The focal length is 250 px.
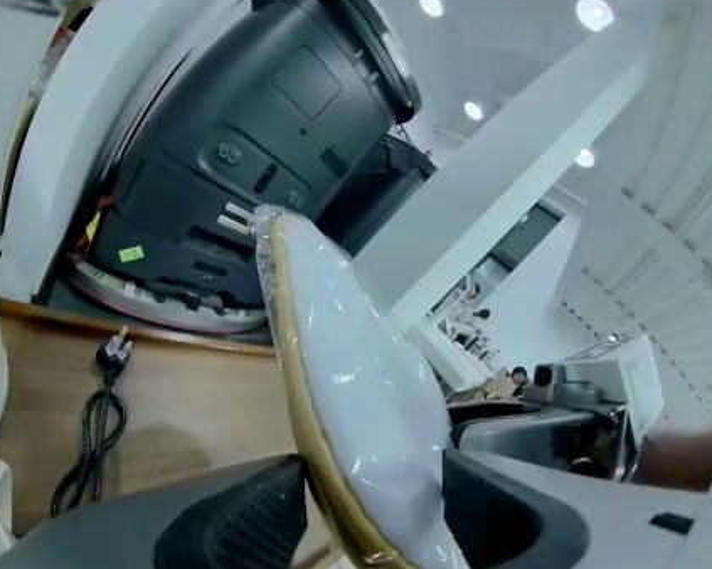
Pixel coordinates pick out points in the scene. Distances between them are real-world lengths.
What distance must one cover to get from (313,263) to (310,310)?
0.096ft

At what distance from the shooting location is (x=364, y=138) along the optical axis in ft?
2.495

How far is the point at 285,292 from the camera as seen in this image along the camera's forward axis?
0.382ft

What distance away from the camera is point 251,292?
0.866 metres

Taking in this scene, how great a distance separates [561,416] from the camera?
103 millimetres

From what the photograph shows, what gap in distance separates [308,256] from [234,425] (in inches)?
8.95

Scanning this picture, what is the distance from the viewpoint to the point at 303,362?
0.322 feet

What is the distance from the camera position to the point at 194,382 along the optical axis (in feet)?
0.809

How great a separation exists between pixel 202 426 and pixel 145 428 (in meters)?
0.058

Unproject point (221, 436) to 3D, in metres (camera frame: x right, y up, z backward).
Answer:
(-0.145, -0.153, -0.218)

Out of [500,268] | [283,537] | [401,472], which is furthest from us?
[500,268]

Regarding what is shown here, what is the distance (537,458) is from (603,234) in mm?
3502

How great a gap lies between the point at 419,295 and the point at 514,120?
0.678 m

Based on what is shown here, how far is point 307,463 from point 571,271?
4.683 metres

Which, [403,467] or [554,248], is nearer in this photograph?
[403,467]

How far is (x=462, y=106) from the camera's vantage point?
4.971 m

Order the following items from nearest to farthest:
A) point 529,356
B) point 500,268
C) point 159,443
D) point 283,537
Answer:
point 283,537
point 159,443
point 529,356
point 500,268

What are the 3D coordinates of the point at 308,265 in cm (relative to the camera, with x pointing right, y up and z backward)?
(-2.4, 1.0, -13.1)

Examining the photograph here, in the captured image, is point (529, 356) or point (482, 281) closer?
point (529, 356)

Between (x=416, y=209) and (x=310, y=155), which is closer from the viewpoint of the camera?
(x=310, y=155)

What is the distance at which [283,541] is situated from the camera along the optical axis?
58 millimetres

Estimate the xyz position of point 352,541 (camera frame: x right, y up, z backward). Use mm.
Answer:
(-3, -91, -62)

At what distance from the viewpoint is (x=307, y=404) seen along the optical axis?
89 mm
